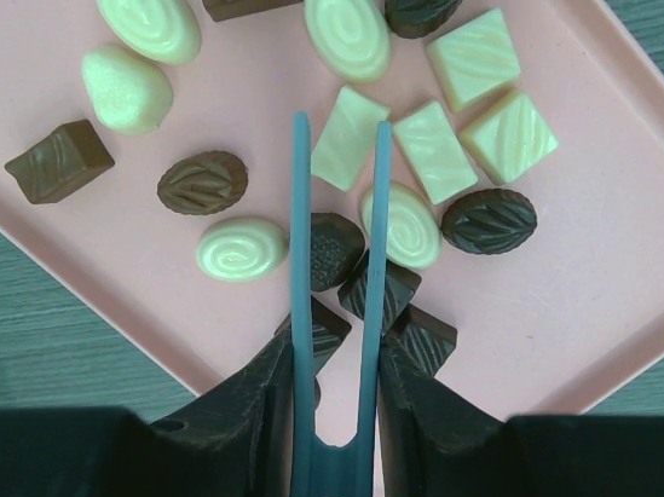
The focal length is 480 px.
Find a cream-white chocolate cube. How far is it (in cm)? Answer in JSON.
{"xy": [508, 139], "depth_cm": 16.6}
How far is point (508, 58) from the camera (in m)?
0.157
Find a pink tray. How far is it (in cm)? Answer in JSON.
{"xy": [624, 272], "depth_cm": 19.2}
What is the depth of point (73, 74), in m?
0.185
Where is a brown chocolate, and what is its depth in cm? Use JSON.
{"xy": [70, 157], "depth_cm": 18.1}
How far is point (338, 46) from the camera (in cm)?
16.3
